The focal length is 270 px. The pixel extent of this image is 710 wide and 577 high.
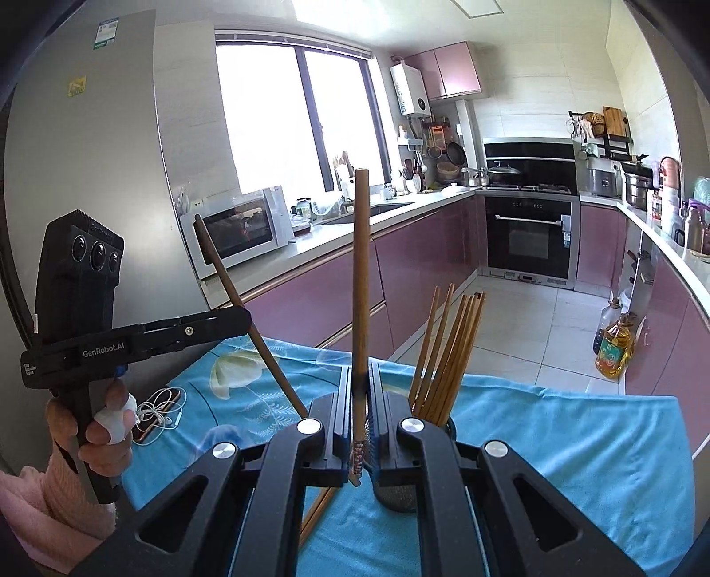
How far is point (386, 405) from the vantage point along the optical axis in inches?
3.68

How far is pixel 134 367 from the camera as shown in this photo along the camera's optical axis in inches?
18.75

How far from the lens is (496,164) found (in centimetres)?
206.0

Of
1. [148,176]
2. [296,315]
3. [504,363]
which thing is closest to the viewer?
[148,176]

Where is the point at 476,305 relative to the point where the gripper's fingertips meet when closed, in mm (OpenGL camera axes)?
(105, 39, -94)

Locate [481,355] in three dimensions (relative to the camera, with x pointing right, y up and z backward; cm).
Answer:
(72.5, -27.8, -145.2)

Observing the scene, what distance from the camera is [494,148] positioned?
6.630 ft

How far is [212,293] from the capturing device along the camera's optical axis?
0.73 m

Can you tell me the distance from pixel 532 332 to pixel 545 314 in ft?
0.91

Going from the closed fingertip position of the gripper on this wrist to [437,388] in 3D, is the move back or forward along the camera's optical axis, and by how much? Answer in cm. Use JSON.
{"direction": "forward", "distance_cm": 10.0}

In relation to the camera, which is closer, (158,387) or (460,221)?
(158,387)

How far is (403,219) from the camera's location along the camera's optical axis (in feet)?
4.37

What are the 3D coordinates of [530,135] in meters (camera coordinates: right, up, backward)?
(1.637, 1.619, -1.786)

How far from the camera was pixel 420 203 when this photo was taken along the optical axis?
1581mm

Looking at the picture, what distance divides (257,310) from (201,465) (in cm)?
82.7

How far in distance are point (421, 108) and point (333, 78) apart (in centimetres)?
87.3

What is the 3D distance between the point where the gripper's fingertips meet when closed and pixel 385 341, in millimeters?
1294

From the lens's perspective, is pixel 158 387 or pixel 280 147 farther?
pixel 280 147

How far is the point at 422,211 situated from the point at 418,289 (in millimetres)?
450

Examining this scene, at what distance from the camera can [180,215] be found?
2.894 feet

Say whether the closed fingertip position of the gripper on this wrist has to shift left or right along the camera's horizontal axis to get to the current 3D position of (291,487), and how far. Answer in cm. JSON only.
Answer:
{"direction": "left", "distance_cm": 1.7}

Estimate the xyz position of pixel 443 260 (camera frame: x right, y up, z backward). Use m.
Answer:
(0.588, 0.316, -1.768)

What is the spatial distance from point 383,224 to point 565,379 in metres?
1.25

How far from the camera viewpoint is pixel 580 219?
4.792ft

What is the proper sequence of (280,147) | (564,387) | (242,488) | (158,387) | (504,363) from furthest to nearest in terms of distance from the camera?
(280,147) → (504,363) → (564,387) → (158,387) → (242,488)

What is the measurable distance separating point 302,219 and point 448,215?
0.99 m
